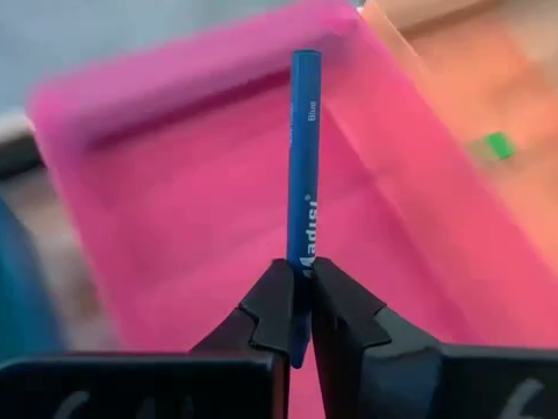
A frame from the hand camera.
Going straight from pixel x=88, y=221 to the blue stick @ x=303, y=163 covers 0.132 metres.
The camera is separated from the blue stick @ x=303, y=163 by 0.094 metres.
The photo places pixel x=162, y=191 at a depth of 0.232 metres.
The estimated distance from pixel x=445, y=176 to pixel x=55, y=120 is 0.208 metres.
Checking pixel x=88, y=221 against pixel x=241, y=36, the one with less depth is pixel x=88, y=221.
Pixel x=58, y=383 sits 0.034 metres from the camera.
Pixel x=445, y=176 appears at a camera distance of 0.211 metres.
